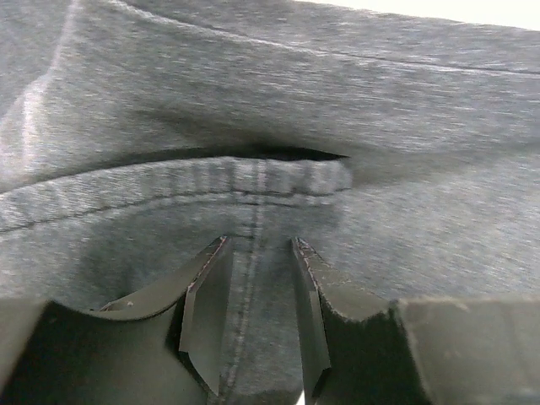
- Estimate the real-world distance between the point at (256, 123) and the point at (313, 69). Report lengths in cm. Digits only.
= 2.7
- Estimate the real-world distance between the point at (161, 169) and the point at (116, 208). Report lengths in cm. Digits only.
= 2.5
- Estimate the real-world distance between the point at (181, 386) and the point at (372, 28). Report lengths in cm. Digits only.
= 11.7
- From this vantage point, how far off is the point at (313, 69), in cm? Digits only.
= 10.6
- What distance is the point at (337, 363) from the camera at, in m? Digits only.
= 0.057
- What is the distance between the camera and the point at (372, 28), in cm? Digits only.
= 10.6
